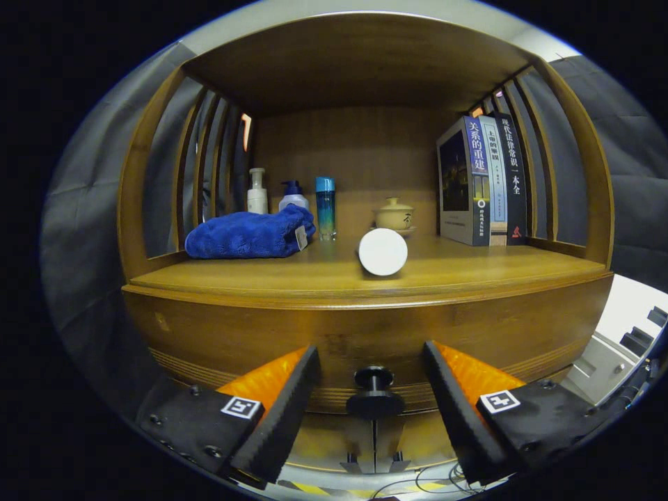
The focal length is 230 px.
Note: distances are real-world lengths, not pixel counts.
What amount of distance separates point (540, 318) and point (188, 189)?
0.487m

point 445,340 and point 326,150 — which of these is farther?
point 326,150

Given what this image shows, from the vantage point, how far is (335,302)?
146 millimetres

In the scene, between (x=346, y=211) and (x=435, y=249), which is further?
(x=346, y=211)

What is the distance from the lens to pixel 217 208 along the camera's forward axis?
0.390m

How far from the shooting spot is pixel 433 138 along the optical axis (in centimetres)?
45.7

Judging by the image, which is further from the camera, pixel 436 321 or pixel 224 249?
pixel 224 249

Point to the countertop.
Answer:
(474, 271)

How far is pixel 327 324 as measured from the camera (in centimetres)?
14.4

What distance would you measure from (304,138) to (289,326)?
51.2 cm

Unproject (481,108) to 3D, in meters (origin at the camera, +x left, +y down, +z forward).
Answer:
(-0.322, -0.396, 0.349)

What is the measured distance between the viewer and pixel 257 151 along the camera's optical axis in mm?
512

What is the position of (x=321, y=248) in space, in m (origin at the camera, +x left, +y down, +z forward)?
(0.019, -0.003, 0.357)

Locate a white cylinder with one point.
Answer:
[383,252]

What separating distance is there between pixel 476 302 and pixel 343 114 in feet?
1.825

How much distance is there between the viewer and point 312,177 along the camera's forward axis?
509 millimetres

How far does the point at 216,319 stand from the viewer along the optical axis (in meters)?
0.157

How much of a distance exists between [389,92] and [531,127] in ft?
1.061

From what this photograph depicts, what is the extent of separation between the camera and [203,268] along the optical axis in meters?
0.241
